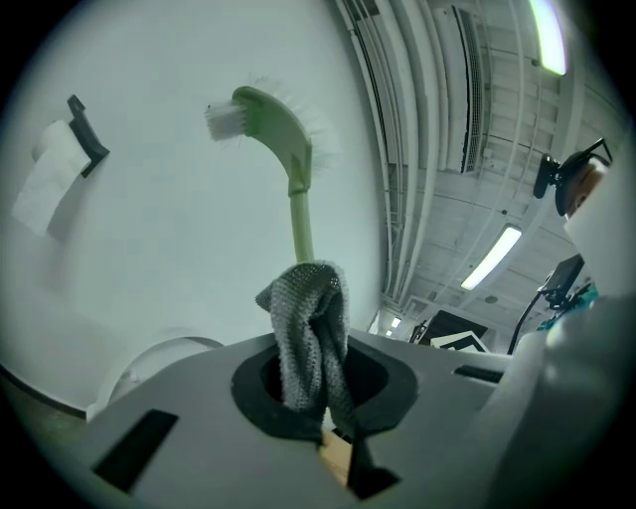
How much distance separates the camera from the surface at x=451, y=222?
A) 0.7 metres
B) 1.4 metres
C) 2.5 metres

B

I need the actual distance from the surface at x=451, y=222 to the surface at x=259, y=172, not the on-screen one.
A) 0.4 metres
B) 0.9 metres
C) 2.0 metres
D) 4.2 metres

C

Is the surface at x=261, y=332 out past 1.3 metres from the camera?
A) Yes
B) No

B

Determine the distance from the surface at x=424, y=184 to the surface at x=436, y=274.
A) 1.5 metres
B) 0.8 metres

A

